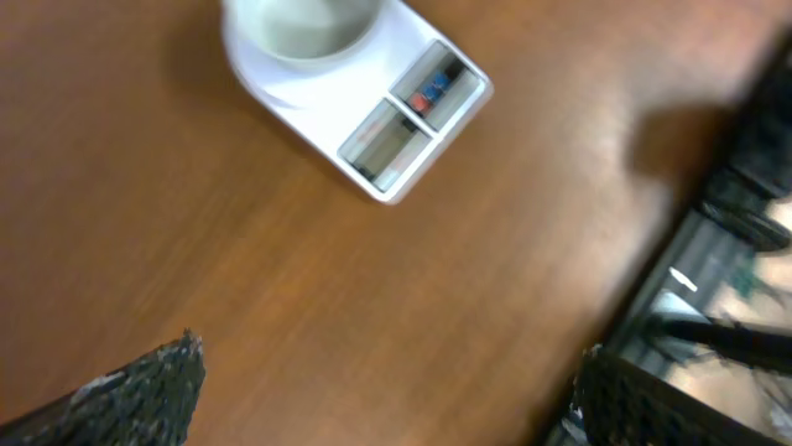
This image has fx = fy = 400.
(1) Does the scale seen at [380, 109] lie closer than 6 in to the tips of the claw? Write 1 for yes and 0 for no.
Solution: 0
